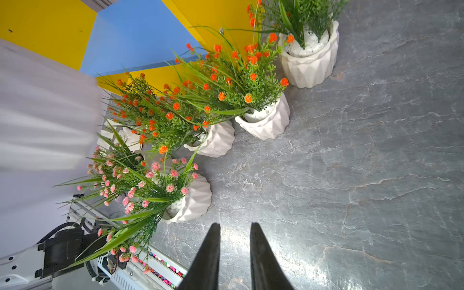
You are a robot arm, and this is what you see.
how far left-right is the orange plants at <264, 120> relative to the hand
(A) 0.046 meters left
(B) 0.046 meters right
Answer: (B)
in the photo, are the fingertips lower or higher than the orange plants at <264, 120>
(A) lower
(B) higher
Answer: (A)
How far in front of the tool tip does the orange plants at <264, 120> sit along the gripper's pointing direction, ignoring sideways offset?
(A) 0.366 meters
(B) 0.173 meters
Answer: (B)
